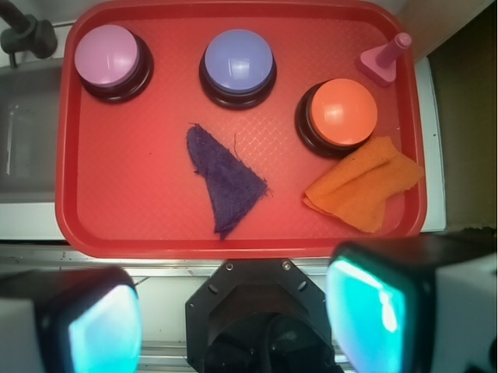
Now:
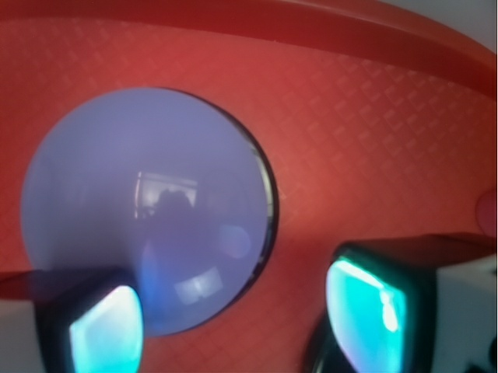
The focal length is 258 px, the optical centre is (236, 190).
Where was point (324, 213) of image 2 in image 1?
[283, 70]
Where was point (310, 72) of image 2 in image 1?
[267, 24]
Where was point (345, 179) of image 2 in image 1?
[288, 57]
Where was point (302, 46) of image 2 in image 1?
[262, 16]
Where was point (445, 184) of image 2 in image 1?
[328, 52]
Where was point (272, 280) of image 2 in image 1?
[269, 95]
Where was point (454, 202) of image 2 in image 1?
[334, 58]
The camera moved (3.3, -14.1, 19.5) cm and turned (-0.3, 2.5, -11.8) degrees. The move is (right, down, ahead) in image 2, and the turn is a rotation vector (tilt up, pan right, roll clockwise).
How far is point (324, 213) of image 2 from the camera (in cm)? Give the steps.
Same point in image 1: (283, 70)
Lens distortion: small
With the camera's turn undone = (283, 70) rotated by (0.3, -2.5, 11.8) degrees = (295, 80)
Shift in y = 80 - 213 = -133 px
Pixels from centre = 80 - 190 = -110 px
Depth = (focal length * move down - pixels from centre * move ahead) / shift = (258 * (-14.1) - (-110) * 19.5) / (-133) = (-3637.8 - (-2145)) / (-133) = -1492.8 / (-133) = 11.2 cm
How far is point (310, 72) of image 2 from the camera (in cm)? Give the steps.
Same point in image 1: (267, 24)
Lens distortion: too large to triangulate
Depth: about 11.2 cm
